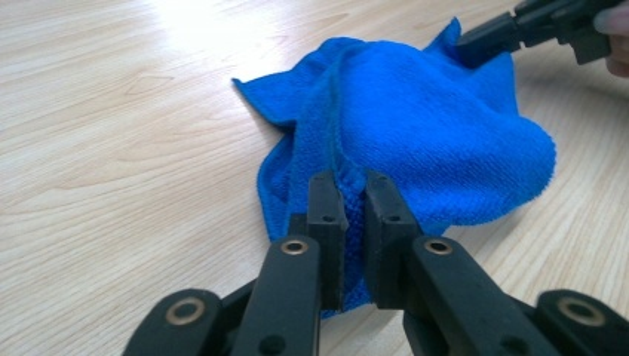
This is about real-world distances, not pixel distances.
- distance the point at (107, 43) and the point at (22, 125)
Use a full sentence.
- The point at (22, 125) lies at a distance from the point at (107, 43) of about 8.9 centimetres.
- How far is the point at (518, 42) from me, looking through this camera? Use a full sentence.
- Relative to the camera, the point at (518, 42) sits at a depth of 22.5 centimetres.
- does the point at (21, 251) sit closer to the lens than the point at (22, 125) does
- yes
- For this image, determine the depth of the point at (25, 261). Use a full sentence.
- From where the picture was taken, the point at (25, 261) is about 13.4 centimetres away.
